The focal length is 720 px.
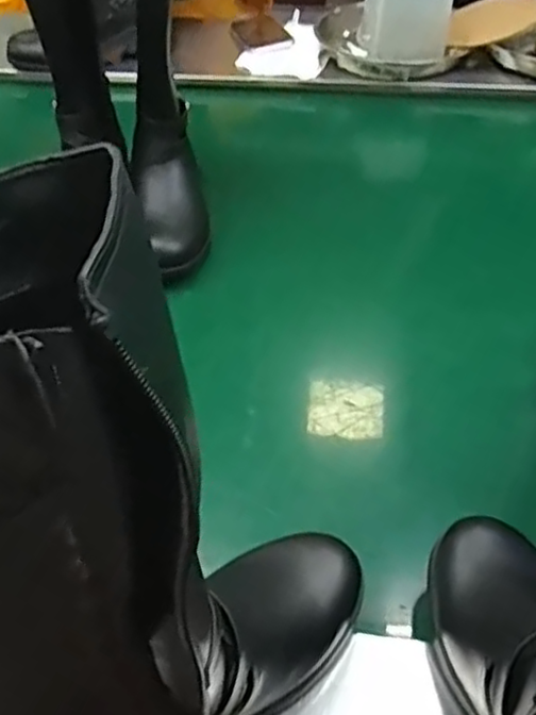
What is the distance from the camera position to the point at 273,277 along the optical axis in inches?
31.20

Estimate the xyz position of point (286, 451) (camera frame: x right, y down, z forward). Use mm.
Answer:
(15, 77, 585)

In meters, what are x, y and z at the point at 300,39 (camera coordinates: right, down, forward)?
(0.049, -0.488, 1.125)

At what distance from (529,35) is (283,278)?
58.2 centimetres

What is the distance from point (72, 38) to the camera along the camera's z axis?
0.737 metres

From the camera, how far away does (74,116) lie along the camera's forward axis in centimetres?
76.4

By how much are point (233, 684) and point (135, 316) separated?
0.210 m

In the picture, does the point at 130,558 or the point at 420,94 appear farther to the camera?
the point at 420,94

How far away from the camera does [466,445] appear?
2.014ft

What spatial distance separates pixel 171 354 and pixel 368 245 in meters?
0.601

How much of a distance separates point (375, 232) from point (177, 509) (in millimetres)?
670

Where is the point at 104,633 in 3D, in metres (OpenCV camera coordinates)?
(-0.061, 0.103, 0.261)

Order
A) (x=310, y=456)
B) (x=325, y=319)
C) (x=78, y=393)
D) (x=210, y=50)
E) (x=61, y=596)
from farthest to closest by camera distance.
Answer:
(x=210, y=50) → (x=325, y=319) → (x=310, y=456) → (x=61, y=596) → (x=78, y=393)

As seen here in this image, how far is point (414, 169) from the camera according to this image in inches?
46.48

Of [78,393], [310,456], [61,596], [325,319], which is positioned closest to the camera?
[78,393]

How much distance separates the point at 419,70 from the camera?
3.509 ft

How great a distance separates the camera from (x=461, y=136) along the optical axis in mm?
1101

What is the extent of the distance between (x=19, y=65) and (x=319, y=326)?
29.88 inches

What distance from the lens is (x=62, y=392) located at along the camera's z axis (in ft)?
0.573

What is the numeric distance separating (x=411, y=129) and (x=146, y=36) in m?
0.561

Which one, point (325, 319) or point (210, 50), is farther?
point (210, 50)

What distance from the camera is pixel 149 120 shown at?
773 mm

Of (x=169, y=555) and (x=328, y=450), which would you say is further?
(x=328, y=450)
